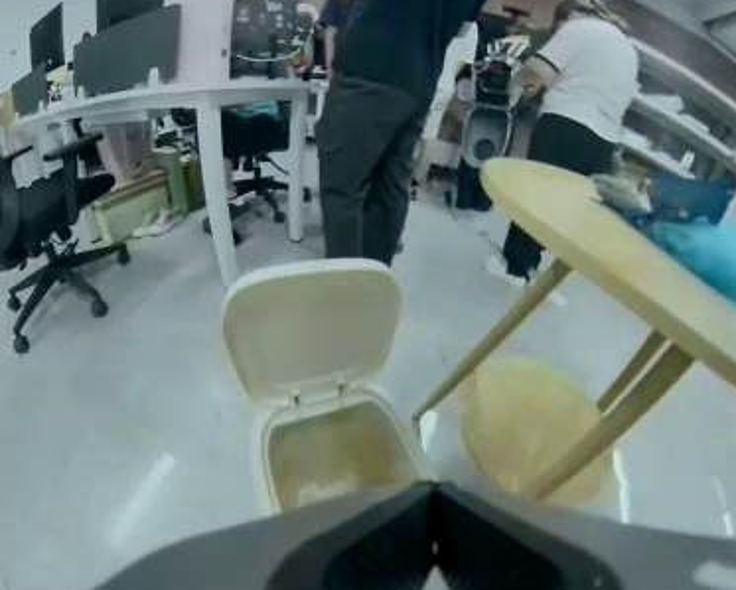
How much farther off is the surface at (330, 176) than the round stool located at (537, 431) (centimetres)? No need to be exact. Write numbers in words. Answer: Thirty-seven centimetres.
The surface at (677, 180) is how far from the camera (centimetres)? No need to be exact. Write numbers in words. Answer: Nineteen centimetres.
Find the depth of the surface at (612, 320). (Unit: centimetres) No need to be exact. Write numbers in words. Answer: One hundred thirty-nine centimetres.
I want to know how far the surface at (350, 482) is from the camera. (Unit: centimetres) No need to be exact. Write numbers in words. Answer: Sixty-three centimetres.
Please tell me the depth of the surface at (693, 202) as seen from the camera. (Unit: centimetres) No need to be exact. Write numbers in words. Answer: Eighteen centimetres.
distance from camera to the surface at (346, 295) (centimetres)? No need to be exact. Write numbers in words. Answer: Twenty-nine centimetres.
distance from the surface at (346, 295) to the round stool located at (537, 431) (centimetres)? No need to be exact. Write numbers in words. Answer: Fifty-one centimetres.
